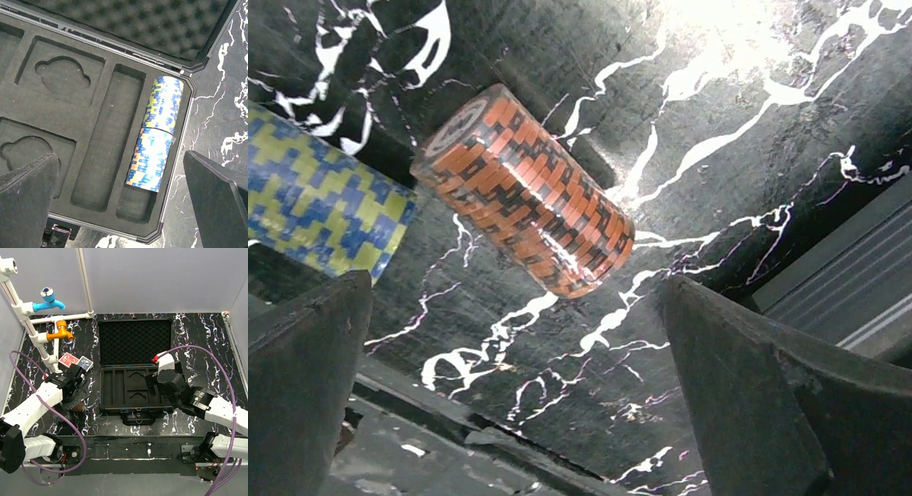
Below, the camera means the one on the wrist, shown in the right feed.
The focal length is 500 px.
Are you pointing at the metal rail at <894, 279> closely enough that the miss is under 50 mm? no
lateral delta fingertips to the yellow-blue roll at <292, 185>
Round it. left by 7 cm
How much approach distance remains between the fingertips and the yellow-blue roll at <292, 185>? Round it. 2 cm
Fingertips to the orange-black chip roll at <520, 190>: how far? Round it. 3 cm
